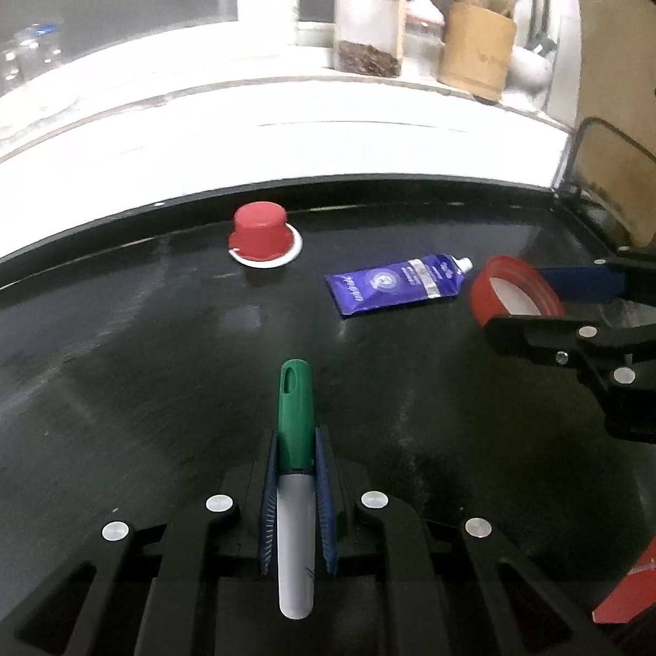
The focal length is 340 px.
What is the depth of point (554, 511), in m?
0.18
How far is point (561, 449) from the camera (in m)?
0.21
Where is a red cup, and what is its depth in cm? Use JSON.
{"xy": [261, 235], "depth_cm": 31.1}
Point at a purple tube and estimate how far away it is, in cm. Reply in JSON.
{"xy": [437, 275], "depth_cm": 30.5}
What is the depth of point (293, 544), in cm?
10.4
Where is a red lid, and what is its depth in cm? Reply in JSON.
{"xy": [507, 287], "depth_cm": 13.4}
